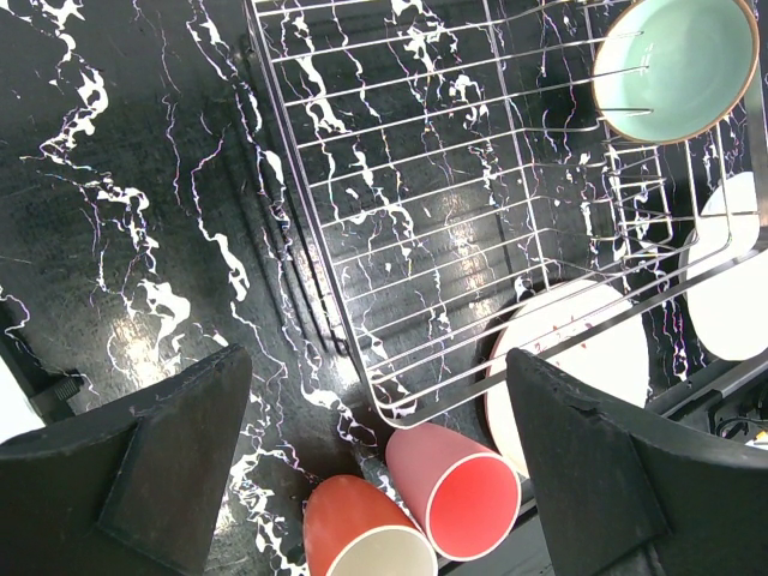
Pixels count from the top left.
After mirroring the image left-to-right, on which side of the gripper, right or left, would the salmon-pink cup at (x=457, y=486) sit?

left

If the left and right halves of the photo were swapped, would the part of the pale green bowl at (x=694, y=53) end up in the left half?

yes

